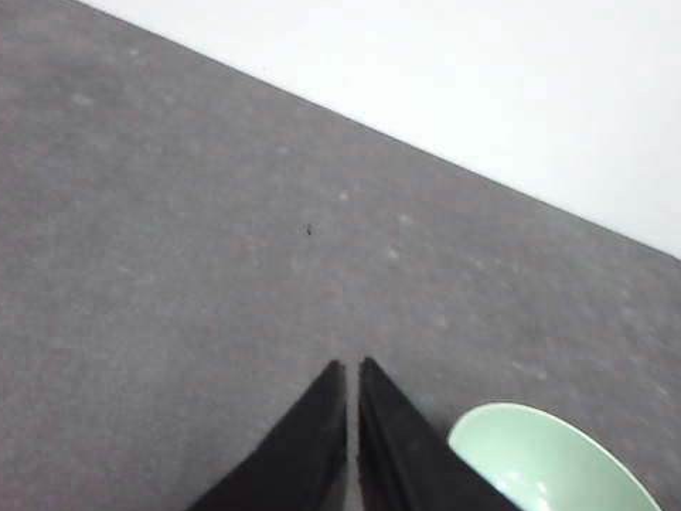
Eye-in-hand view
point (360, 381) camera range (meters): 0.12
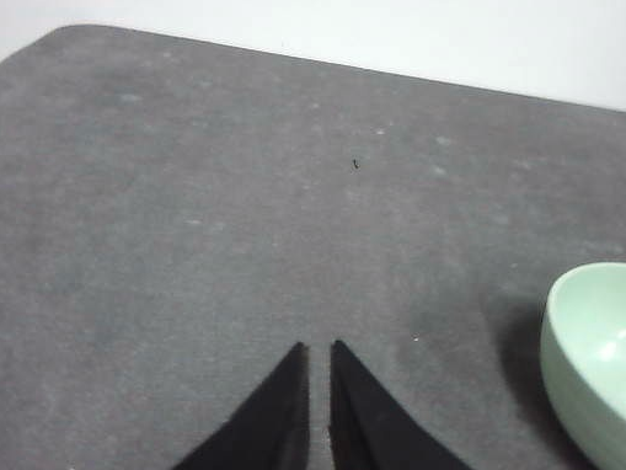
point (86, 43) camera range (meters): 0.62
